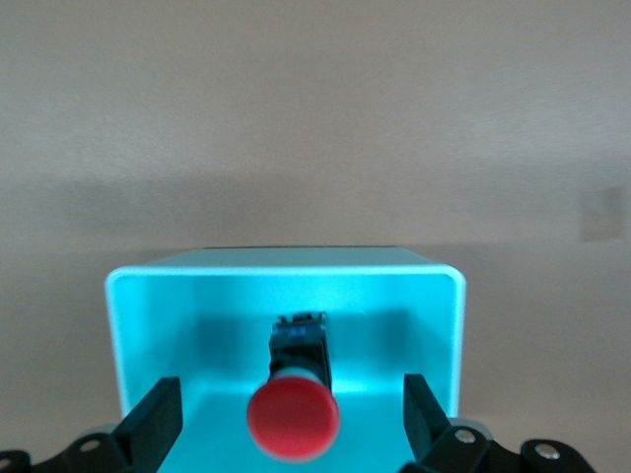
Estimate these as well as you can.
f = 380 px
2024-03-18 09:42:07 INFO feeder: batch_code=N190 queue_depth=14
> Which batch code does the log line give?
Batch code N190
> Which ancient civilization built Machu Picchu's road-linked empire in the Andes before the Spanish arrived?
The Inca
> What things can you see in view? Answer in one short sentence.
I can see a cyan bin, a red push-button with a black body, and my two black gripper fingers on a plain surface.
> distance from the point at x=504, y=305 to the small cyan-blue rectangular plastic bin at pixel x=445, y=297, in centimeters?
8.4cm
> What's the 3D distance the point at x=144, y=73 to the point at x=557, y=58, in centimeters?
22.0cm
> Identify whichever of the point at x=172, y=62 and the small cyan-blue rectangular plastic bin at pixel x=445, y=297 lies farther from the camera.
the point at x=172, y=62
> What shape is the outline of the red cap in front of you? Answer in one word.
Round
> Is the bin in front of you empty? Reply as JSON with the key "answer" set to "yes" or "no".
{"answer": "no"}
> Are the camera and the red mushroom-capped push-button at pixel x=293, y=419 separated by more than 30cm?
no
